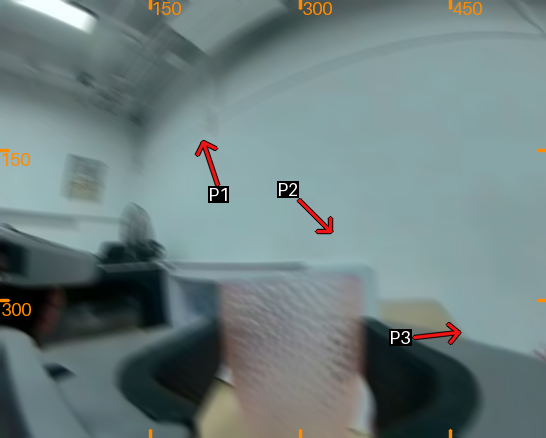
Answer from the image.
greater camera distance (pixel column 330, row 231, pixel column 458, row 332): pixel column 330, row 231
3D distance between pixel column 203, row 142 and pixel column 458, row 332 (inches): 77
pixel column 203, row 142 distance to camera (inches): 64
